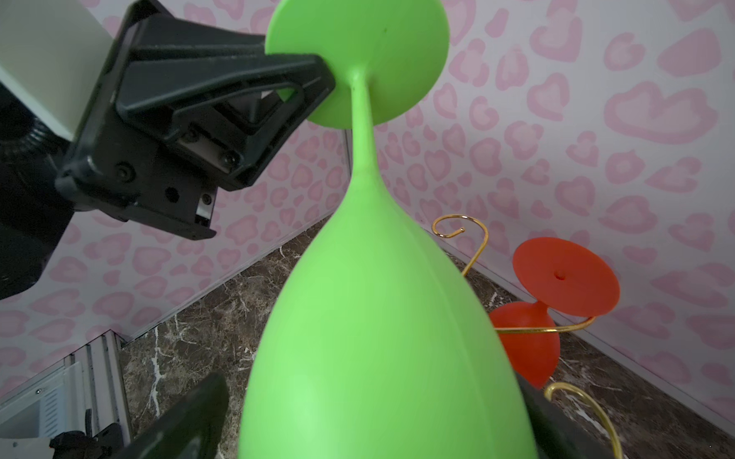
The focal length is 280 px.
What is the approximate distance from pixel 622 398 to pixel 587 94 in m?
0.453

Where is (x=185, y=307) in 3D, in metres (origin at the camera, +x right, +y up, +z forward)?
(-0.438, -0.175, 0.654)

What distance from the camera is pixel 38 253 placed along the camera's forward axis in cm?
15.8

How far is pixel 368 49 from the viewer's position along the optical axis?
106 mm

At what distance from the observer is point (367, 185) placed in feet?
0.276

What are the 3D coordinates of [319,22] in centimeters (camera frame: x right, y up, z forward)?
(-1.7, 6.8, 9.7)

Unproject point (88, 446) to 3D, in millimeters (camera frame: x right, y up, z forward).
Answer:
(-432, -314, 414)

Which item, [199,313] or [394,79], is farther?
[199,313]

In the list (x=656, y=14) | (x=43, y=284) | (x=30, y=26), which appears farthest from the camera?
(x=43, y=284)

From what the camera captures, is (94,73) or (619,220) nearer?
(94,73)

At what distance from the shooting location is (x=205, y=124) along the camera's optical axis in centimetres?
12.4

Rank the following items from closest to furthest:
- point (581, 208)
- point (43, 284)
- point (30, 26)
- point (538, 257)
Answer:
point (30, 26) < point (538, 257) < point (581, 208) < point (43, 284)

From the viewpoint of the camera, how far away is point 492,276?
652 mm

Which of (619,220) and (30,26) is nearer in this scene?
(30,26)

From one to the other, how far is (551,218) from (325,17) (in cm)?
54.8

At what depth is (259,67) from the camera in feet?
0.337

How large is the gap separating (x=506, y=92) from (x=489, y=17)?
0.110m

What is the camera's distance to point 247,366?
1.786ft

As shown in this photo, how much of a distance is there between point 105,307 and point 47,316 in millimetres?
87

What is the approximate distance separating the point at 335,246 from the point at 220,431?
0.073 meters

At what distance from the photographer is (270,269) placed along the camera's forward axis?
2.335 feet

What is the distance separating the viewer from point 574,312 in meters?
0.211

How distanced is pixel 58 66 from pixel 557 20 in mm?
514
